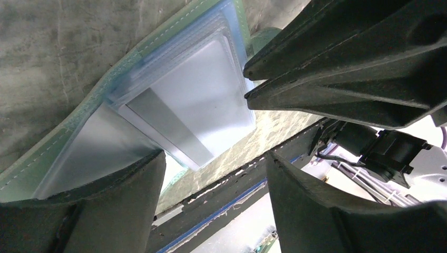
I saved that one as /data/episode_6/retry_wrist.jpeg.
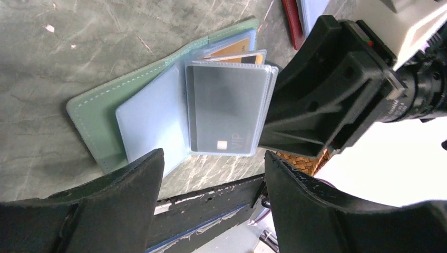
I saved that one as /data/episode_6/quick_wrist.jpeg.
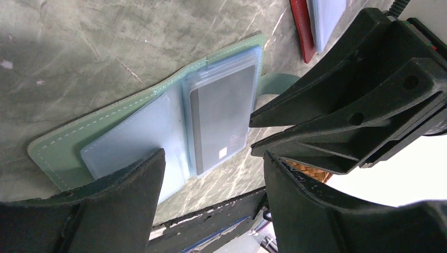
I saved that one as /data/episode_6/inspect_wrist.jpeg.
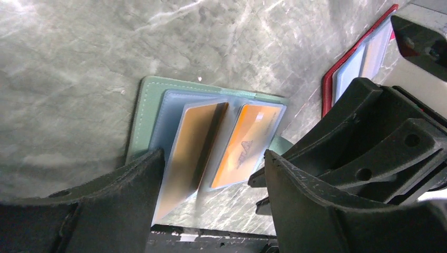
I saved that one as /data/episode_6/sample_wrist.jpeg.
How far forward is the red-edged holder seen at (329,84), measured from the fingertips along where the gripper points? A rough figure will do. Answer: 14 cm
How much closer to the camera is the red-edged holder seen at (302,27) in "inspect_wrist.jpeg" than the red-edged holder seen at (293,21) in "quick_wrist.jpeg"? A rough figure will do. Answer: 3 cm
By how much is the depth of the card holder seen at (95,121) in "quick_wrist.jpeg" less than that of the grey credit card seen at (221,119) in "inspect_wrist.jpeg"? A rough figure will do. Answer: 4 cm
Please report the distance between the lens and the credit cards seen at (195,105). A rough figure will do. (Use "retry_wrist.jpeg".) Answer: 12 cm
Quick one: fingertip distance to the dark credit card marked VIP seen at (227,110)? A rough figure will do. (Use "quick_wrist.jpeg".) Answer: 4 cm
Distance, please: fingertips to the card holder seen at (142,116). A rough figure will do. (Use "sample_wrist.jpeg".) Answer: 5 cm
